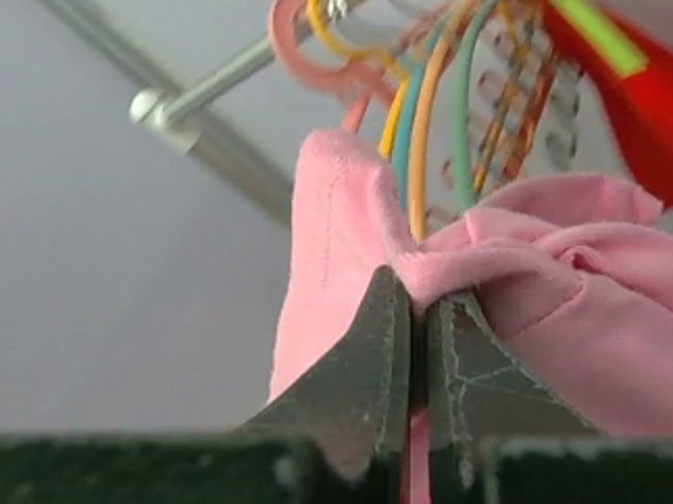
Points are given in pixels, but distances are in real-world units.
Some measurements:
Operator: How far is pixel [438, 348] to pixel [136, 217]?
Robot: 38.9 in.
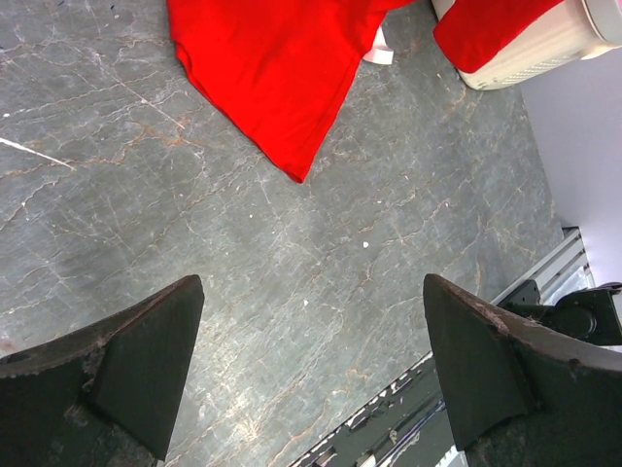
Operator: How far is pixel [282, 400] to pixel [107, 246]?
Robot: 7.6 in.
